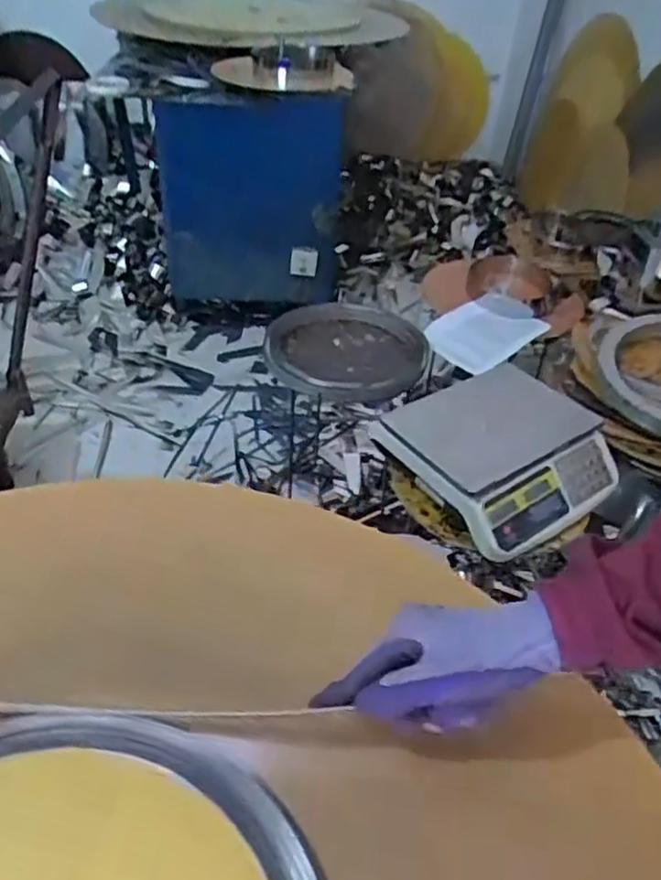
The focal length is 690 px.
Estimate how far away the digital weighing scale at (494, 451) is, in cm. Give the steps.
Edge pixels: (443, 389), (573, 525)
True span ≈ 33.6 cm
Apparent span = √((573 − 443)² + (525 − 389)²) = 188 px
Depth = focal length × true span ÷ apparent span = 690 × 33.6 ÷ 188 = 123.3 cm
